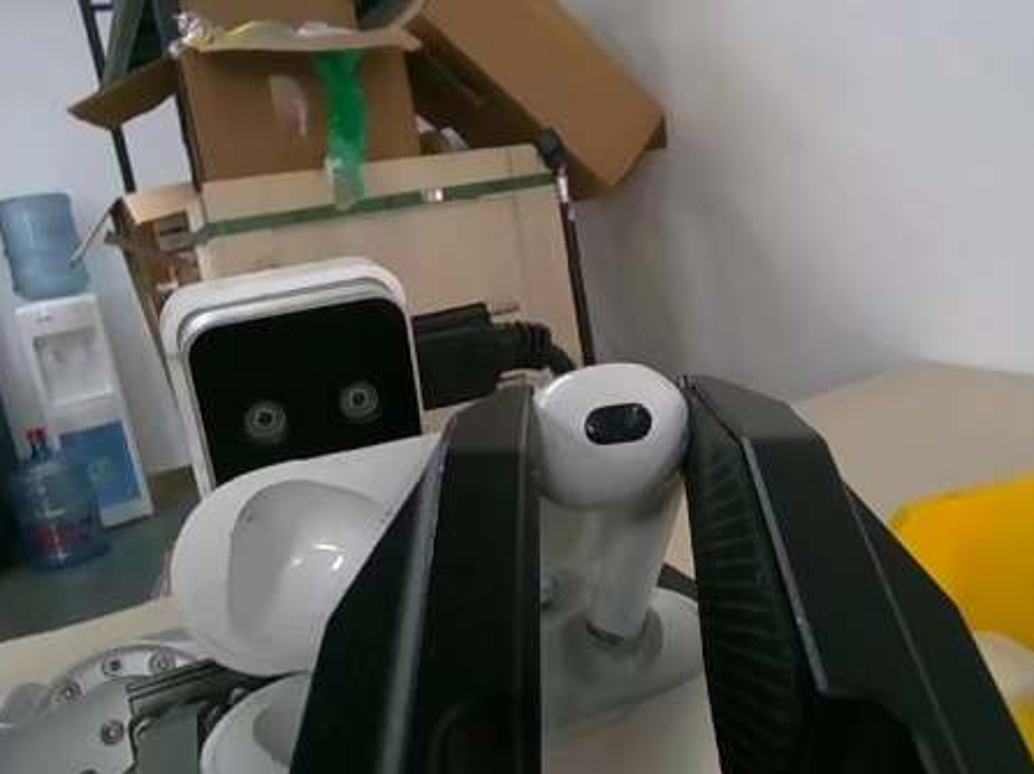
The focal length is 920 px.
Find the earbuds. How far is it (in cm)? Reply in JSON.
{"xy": [608, 436], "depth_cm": 9.2}
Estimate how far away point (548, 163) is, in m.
1.044
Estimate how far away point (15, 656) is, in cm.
61.3
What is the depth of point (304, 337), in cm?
17.2
